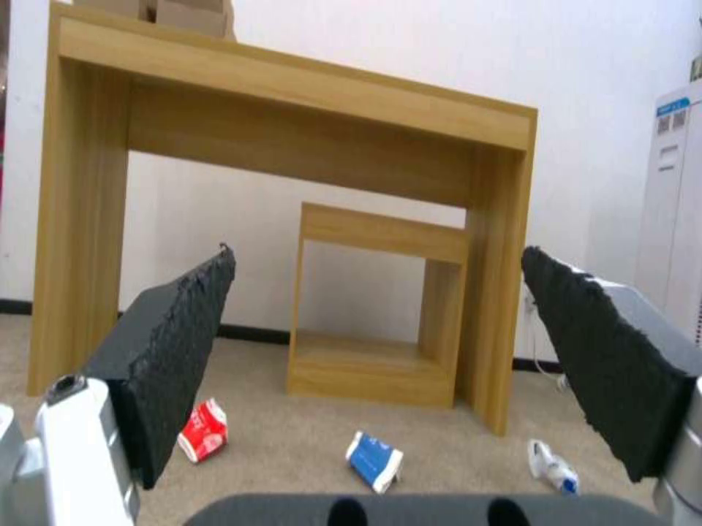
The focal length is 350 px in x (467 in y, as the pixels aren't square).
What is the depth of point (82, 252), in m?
1.07
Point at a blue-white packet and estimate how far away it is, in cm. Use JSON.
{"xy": [376, 461], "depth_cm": 80.3}
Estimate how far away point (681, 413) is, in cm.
7.4
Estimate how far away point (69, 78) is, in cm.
94.6
